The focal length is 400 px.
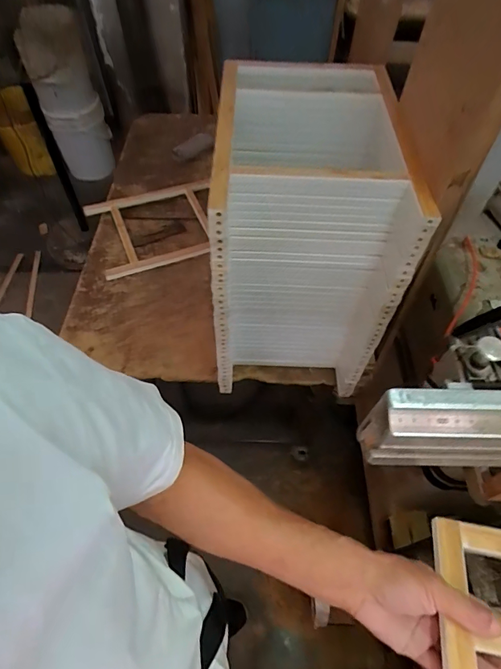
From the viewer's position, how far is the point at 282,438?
4.802 feet

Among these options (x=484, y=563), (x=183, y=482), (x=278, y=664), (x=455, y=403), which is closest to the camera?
(x=455, y=403)

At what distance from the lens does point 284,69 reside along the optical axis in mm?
705

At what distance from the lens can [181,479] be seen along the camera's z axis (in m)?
0.393

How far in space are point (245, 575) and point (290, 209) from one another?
1.263 meters

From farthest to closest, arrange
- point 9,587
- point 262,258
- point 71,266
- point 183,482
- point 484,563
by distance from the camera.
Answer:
point 71,266 → point 262,258 → point 484,563 → point 183,482 → point 9,587

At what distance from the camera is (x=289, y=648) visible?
126.0cm

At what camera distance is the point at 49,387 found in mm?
248

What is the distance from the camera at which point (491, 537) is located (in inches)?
15.87

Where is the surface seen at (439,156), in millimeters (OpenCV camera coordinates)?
(230, -216, 492)

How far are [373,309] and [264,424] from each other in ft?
3.223

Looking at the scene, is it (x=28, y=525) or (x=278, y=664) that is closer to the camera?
(x=28, y=525)

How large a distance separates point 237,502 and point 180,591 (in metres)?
0.099

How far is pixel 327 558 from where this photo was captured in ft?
1.259

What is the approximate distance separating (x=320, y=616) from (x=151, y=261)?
986 mm

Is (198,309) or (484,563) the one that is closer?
(484,563)

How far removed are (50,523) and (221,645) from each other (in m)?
0.355

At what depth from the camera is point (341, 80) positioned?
0.725 m

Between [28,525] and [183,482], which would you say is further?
[183,482]

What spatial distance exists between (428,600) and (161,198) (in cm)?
128.9

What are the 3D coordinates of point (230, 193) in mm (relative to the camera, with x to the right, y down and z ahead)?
(-28, -193, 555)

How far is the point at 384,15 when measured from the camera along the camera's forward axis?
2.342ft

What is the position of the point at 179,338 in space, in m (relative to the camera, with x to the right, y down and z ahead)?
(-0.179, 0.011, 1.012)
